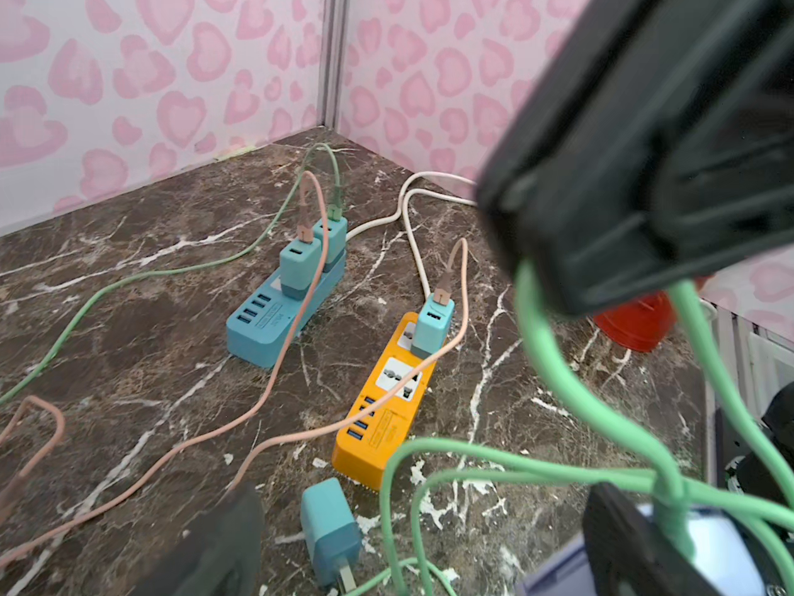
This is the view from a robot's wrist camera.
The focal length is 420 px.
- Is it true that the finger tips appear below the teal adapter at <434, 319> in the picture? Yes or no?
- Yes.
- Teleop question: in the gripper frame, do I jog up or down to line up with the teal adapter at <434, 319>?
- Down.
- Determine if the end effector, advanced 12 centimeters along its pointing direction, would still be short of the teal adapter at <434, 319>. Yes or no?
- Yes.
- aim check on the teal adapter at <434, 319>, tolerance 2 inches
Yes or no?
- No.
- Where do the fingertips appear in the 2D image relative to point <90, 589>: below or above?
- Above.
